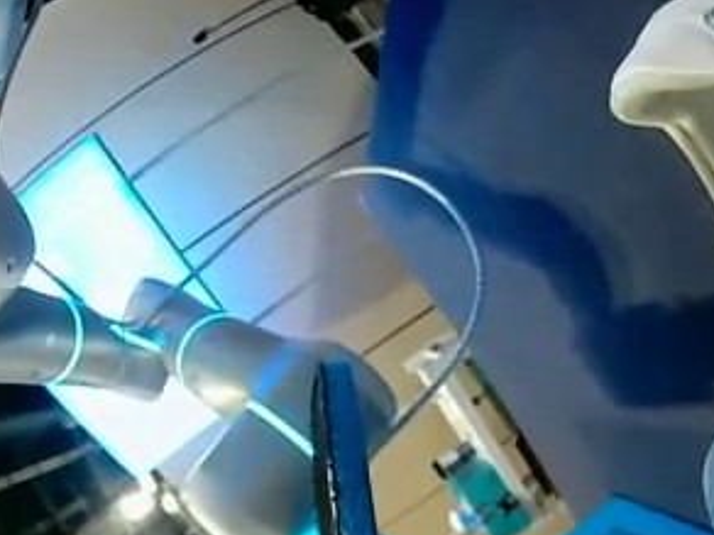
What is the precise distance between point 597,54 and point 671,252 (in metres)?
0.147

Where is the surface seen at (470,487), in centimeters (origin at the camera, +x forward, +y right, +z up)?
(173.2, 42.0, -79.2)

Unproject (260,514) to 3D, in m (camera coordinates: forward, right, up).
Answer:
(0.323, -0.069, -0.168)

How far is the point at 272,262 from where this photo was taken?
2158mm

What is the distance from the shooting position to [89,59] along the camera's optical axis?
6.921ft

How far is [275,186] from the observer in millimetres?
2184

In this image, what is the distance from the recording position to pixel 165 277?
5.254 ft

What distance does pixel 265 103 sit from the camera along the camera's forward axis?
7.238 ft

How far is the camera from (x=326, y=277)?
2.192 meters

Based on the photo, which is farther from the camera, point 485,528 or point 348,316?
point 348,316

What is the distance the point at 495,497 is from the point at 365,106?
1.733 meters

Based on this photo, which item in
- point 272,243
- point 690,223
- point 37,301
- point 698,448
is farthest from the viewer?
point 272,243

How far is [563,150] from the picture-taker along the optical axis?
38.1cm

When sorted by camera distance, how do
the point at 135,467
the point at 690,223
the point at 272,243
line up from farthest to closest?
the point at 272,243 > the point at 135,467 > the point at 690,223

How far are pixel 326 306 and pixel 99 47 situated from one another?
1.688 meters

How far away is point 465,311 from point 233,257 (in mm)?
1471

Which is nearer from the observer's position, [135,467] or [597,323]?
[597,323]

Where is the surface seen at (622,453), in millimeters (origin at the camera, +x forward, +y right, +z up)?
(556, 335, -217)

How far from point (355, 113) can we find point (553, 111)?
1.994 meters

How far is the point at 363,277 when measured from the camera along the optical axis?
7.269 ft

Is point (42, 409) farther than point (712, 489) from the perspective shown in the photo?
Yes

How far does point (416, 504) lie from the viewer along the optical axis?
2.288 meters

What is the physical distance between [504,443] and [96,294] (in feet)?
5.172
